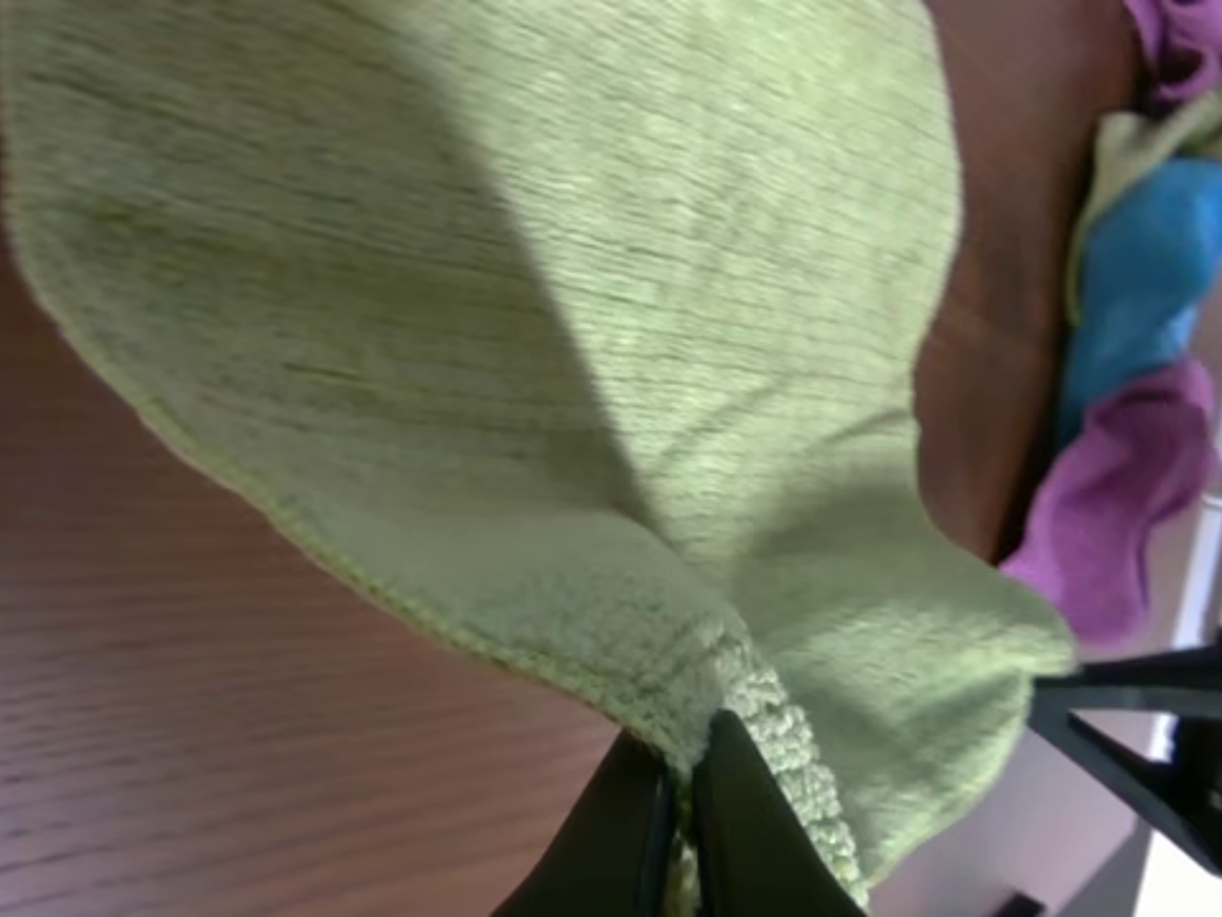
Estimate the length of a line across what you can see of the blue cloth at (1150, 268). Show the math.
Real span ~ 16.2 cm
Endpoints: (1059, 426), (1211, 164)
Apparent span = sqrt((1211 - 1059)**2 + (426 - 164)**2) = 303 px
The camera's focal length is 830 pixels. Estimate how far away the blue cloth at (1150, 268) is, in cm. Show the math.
Depth = focal length * real span / apparent span = 830 * 16.2 / 303 = 44.4 cm
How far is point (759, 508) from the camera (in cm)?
28.3
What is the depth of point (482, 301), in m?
0.199
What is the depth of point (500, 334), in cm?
20.4
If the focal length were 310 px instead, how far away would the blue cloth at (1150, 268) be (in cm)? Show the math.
Depth = focal length * real span / apparent span = 310 * 16.2 / 303 = 16.6 cm
